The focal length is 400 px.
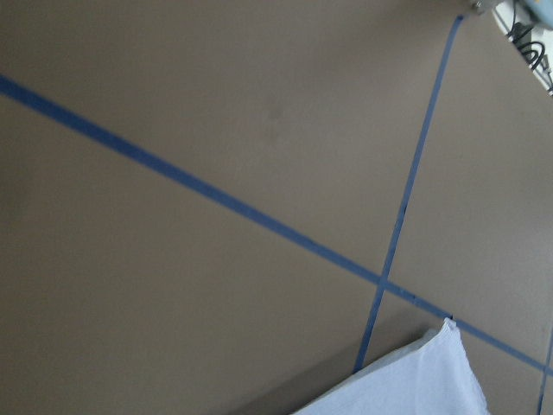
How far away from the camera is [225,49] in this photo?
305 mm

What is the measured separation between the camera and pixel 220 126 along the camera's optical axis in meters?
0.299

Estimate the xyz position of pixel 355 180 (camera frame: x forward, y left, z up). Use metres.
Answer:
(0.370, -0.072, 0.027)

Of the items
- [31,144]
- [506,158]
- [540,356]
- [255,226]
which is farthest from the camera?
[540,356]

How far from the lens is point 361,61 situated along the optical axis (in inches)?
15.26

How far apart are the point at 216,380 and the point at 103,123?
19.4 centimetres

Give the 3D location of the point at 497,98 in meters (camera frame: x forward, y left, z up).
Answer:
(0.529, -0.291, 0.148)

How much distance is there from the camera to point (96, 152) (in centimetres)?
25.1

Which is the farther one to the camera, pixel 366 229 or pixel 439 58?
pixel 439 58

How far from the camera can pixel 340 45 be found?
1.225 feet

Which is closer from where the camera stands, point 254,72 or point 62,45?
point 62,45

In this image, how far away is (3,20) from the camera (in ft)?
0.738

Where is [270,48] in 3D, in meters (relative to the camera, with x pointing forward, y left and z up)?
(0.328, 0.006, 0.131)

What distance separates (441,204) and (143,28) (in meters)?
0.345

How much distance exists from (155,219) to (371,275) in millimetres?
209

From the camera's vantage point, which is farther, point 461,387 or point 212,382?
point 461,387

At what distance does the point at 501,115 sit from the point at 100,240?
519mm

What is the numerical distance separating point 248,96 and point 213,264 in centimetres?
13.2

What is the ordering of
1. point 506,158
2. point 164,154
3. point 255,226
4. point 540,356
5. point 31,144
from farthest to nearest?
1. point 540,356
2. point 506,158
3. point 255,226
4. point 164,154
5. point 31,144

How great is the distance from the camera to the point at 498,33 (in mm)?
537

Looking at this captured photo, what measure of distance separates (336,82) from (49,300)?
28.6 cm

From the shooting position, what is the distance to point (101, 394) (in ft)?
0.816

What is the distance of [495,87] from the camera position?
1.730 ft
